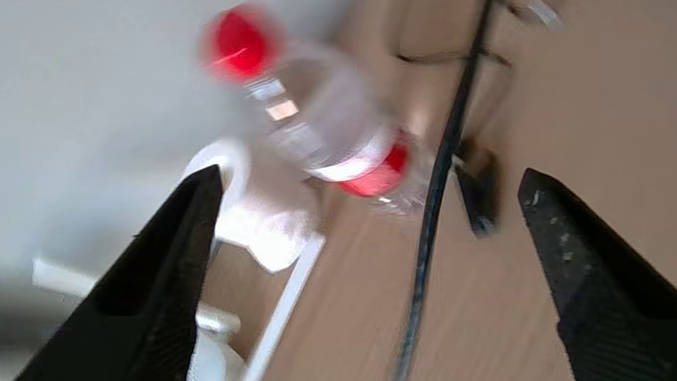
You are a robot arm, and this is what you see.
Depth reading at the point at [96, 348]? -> approx. 6.5 cm
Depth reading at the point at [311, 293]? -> approx. 40.5 cm
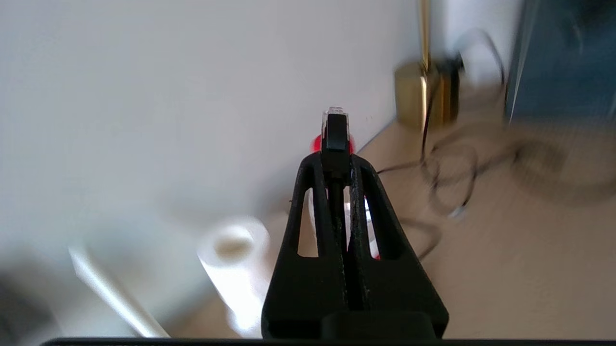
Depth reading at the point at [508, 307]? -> approx. 31.1 cm
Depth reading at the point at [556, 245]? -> approx. 35.4 cm
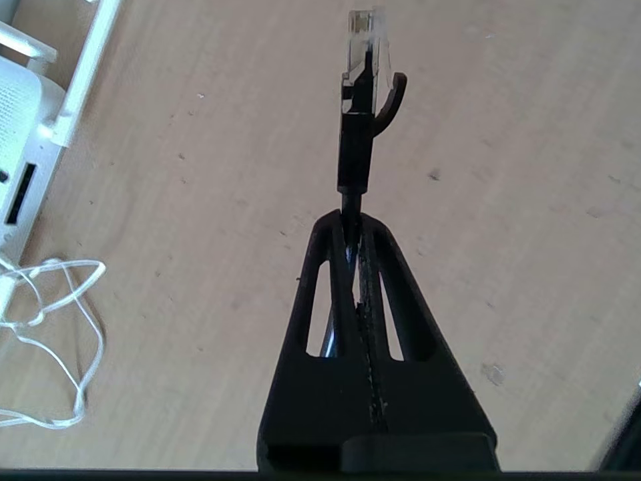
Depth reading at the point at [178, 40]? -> approx. 34.0 cm
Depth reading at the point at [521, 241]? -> approx. 26.5 cm
